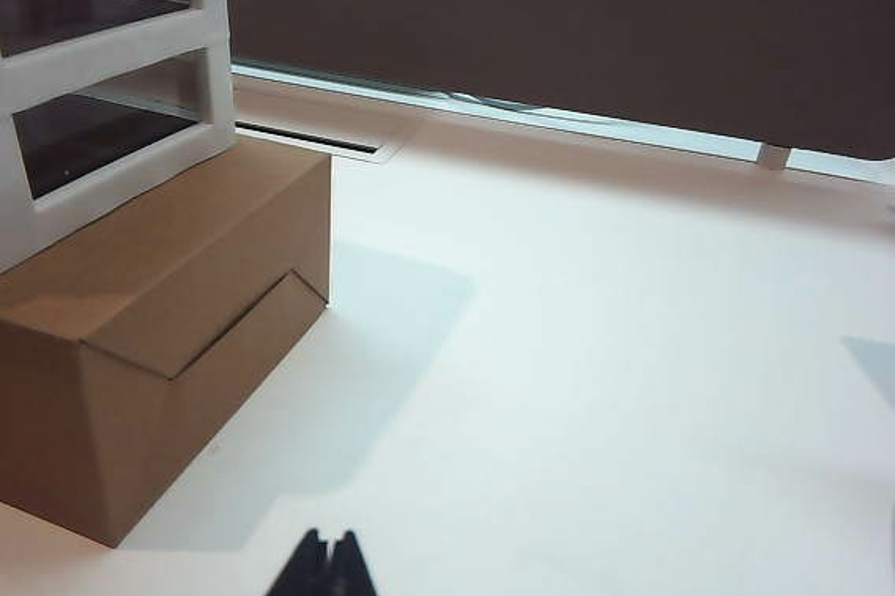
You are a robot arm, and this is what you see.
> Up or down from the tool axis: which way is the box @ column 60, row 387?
Down
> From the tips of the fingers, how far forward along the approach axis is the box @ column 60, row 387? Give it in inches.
4.2 inches
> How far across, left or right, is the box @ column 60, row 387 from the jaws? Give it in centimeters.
Left: 9.7 centimeters
